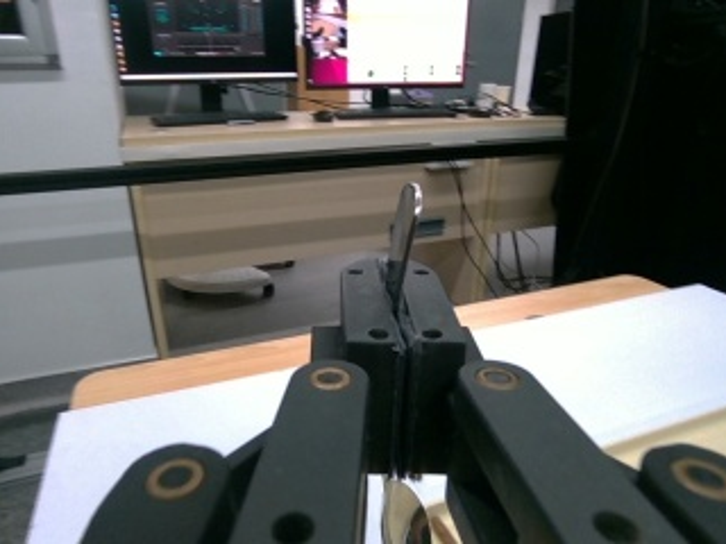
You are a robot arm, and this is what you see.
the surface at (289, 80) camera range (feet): 5.7
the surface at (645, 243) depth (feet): 5.1
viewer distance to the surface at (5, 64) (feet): 3.5
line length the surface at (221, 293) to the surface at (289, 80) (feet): 3.0
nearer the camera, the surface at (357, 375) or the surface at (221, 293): surface at (357, 375)
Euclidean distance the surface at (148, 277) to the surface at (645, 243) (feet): 4.9
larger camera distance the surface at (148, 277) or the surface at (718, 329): surface at (148, 277)
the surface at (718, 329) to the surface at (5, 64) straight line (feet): 4.6
